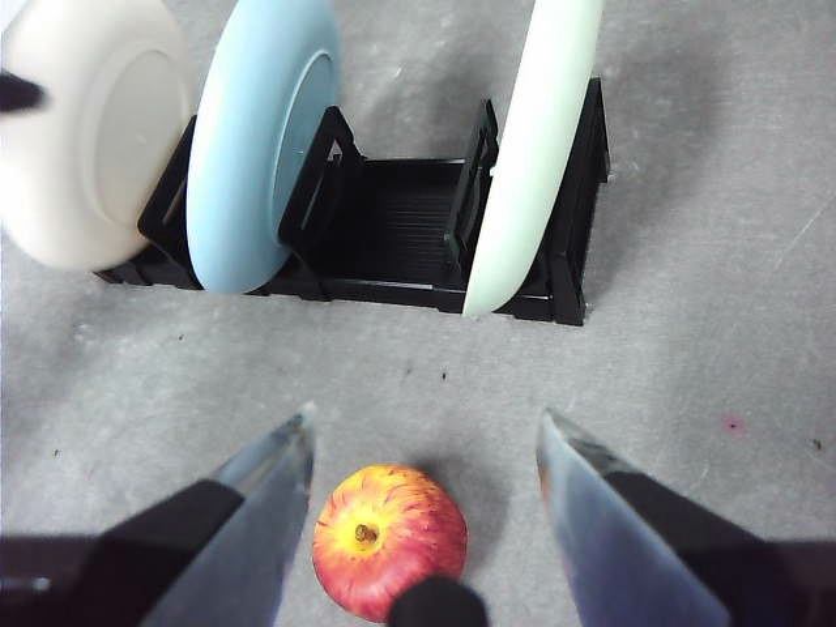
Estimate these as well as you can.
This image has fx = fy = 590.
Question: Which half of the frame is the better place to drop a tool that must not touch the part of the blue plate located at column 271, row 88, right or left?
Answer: right

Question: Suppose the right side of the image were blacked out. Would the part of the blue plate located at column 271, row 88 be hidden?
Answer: no

